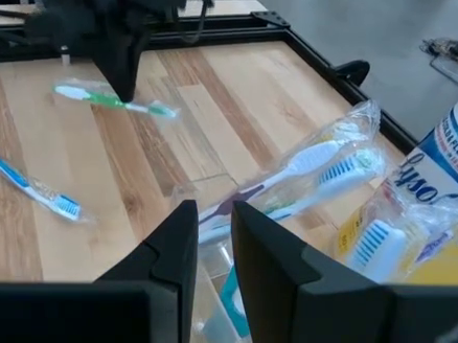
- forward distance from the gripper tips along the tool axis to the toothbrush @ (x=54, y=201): 20 centimeters
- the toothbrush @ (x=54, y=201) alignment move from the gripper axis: left 14 centimeters / down 10 centimeters
